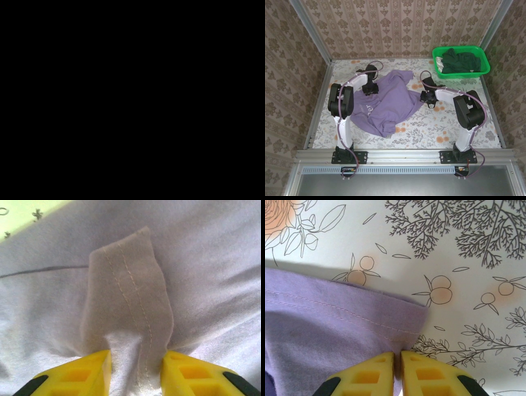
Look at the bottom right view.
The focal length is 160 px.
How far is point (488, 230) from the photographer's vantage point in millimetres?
73

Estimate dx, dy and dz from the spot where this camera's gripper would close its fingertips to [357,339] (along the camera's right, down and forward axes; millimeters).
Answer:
(-25, -10, 3)

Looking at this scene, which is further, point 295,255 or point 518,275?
point 295,255

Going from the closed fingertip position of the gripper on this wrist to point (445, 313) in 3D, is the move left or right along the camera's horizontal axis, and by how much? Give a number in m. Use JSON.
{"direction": "right", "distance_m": 0.025}

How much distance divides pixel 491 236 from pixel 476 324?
0.141ft

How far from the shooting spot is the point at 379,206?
0.08 meters

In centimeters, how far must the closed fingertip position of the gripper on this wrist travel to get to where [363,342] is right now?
2.3

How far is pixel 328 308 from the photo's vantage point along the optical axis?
0.10 meters

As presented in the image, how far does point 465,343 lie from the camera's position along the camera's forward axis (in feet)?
0.27

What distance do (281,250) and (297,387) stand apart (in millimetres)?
95

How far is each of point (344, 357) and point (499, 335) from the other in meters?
0.09

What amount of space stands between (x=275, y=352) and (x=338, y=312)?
0.06 meters

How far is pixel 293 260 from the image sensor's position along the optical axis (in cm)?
9.8

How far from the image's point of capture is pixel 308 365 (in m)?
0.11

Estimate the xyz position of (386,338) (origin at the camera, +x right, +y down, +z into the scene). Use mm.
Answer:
(-6, 23, 91)

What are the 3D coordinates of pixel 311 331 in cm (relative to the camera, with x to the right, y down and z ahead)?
(-5.6, 2.2, 10.4)

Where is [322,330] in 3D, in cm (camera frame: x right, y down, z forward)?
(-4.8, 2.1, 10.2)

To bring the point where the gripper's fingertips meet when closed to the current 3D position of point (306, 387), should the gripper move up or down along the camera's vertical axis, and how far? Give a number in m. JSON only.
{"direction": "down", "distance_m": 0.028}

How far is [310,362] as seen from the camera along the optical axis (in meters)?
0.11

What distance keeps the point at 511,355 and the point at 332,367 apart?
0.10m

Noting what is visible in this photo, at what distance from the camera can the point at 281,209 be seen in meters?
0.09

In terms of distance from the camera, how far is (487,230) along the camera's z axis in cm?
7.3

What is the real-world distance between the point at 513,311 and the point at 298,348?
0.13 metres
